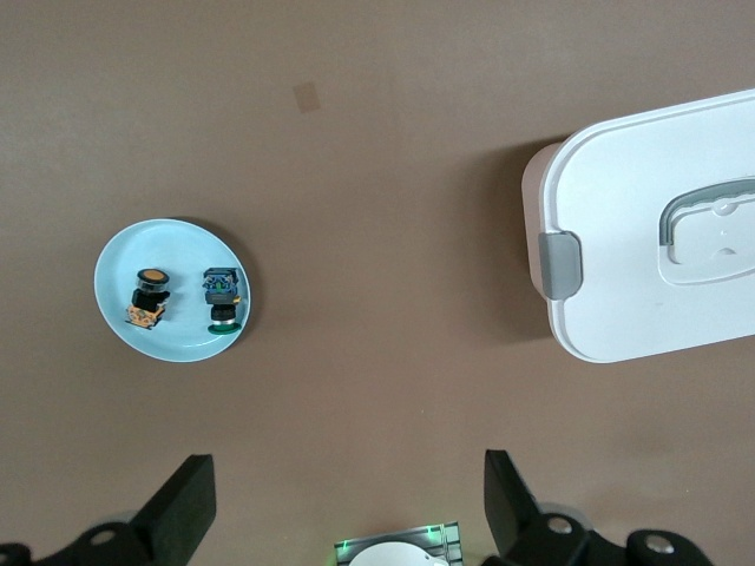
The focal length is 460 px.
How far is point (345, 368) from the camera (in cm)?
62.3
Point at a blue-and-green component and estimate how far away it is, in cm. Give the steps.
Pixel: (221, 280)
Edge pixels: (219, 268), (226, 332)
Apparent span = sqrt((226 - 219)**2 + (332 - 268)**2) = 64 px
Actual span ~ 8.1 cm
Distance from the camera = focal length * actual span / apparent span = 460 * 8.1 / 64 = 58.2 cm
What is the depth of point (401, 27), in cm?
49.8
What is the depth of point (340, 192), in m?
0.550
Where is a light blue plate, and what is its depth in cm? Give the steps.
Pixel: (174, 247)
Edge pixels: (94, 290), (249, 290)
Apparent span = 249 - 94 = 155 px
Actual span ~ 18.5 cm
Distance from the camera = focal length * actual span / apparent span = 460 * 18.5 / 155 = 54.9 cm
